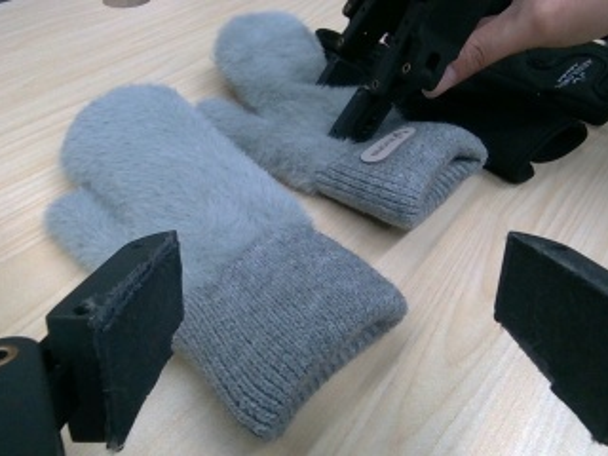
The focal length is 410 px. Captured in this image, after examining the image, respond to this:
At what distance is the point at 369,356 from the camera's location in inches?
6.94

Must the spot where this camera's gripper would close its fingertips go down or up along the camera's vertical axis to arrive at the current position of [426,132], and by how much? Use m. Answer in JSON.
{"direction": "up", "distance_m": 0.060}

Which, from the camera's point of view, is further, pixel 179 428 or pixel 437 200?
pixel 437 200

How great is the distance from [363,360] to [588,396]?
11.0 cm

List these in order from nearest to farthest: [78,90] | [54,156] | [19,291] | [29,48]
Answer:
[19,291], [54,156], [78,90], [29,48]

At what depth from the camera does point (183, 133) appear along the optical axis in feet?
0.749

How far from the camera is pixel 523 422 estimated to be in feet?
0.523

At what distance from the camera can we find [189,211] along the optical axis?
0.623 ft

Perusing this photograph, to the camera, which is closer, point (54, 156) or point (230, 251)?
point (230, 251)

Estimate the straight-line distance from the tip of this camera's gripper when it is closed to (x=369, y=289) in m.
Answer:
0.056

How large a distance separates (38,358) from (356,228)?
178 millimetres

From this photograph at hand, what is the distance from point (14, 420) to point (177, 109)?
21.7 centimetres

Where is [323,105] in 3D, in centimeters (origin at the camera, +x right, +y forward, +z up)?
(1.3, 25.9, 7.7)

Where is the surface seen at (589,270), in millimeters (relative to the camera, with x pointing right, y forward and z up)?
(53, 75, -8)

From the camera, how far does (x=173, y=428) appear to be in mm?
155

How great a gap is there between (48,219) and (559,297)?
0.751 ft

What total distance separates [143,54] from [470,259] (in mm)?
314

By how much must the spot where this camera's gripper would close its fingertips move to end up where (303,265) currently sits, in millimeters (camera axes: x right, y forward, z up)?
(-10, 57, -8)

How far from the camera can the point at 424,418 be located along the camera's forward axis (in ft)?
0.523

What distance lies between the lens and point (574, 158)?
0.891 feet

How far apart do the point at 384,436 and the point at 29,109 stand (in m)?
0.314

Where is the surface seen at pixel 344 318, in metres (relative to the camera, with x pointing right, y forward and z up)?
(0.015, 0.154, -0.034)

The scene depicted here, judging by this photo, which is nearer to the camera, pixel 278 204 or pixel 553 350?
pixel 553 350

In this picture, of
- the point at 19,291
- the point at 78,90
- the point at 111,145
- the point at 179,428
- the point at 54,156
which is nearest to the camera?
the point at 179,428

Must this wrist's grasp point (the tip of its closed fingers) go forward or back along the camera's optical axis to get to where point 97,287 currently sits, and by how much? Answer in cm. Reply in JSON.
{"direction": "back", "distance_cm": 4.0}

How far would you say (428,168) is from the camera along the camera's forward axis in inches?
8.19

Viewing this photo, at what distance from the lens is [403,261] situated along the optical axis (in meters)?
0.211
